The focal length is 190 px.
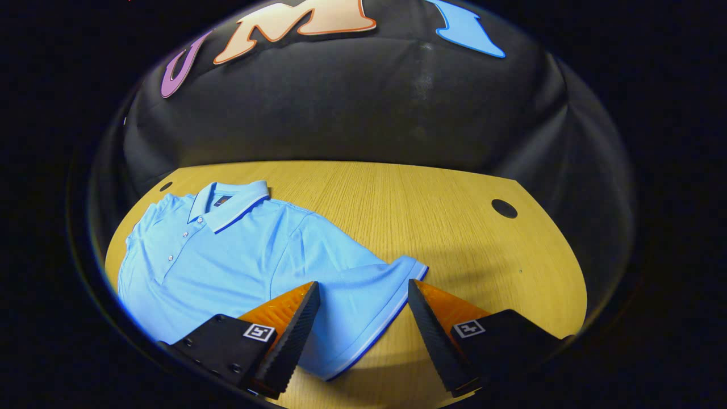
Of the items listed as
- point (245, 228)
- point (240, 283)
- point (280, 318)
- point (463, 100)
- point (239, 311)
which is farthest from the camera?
point (463, 100)

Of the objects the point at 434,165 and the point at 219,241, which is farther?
the point at 434,165

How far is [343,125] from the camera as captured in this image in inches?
12.29

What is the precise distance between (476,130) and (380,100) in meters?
0.210

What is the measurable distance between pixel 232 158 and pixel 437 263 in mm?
515

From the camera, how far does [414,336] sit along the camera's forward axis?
4.22 inches

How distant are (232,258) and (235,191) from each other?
164 mm

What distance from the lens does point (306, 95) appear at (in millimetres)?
263

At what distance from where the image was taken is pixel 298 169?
1.102 feet

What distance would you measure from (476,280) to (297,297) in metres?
0.167

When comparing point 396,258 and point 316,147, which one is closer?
point 396,258

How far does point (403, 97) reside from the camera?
263mm

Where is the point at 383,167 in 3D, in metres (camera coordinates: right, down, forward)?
(0.038, -0.091, 0.341)

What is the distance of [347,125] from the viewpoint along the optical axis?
312 millimetres

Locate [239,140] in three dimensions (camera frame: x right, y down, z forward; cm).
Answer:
(-30.0, -18.8, 32.8)

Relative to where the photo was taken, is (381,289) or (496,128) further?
(496,128)

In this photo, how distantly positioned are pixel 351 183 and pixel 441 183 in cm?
15.7

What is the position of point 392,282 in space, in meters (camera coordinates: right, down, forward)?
(0.025, 0.073, 0.148)

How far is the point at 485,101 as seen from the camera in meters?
0.239

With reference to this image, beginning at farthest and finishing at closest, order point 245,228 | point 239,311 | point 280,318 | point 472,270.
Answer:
point 245,228
point 472,270
point 239,311
point 280,318

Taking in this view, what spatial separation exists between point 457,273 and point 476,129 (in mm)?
327

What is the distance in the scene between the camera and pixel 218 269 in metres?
0.140

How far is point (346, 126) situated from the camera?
1.031 feet
